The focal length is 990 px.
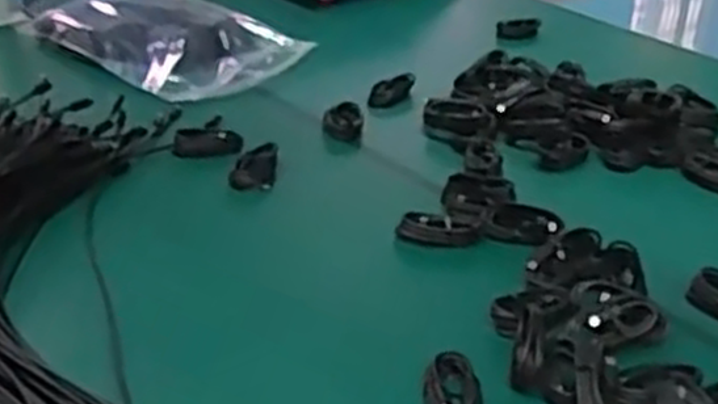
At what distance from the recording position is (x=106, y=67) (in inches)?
48.56

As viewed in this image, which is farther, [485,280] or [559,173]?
[559,173]

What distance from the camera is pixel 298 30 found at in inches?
54.32

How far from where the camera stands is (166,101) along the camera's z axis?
1.167 m

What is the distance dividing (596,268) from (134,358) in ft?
1.293

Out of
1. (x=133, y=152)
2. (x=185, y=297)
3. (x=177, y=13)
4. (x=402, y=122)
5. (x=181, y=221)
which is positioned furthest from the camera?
(x=177, y=13)

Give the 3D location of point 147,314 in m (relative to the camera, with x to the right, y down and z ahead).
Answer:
(-0.173, 0.092, 0.829)

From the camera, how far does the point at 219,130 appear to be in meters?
1.103

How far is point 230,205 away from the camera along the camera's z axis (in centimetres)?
98.1

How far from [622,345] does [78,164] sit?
1.808ft

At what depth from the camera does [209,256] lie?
35.53 inches

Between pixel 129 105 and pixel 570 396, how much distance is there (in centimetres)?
62.6

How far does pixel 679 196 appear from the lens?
1019mm

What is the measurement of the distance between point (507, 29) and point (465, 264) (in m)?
0.607

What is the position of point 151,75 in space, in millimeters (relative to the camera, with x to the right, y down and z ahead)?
(-250, -154, 1214)

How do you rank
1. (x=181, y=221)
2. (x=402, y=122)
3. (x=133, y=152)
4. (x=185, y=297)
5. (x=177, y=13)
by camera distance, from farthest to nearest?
(x=177, y=13) → (x=402, y=122) → (x=133, y=152) → (x=181, y=221) → (x=185, y=297)

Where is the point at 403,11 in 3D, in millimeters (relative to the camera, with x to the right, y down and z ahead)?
(71, -299, 1538)

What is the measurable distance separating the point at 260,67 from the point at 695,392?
0.745 metres

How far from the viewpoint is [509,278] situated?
34.81 inches

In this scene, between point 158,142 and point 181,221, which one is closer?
point 181,221

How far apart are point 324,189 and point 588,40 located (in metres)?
0.586

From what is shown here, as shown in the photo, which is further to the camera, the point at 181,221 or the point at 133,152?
the point at 133,152

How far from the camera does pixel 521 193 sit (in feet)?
3.324
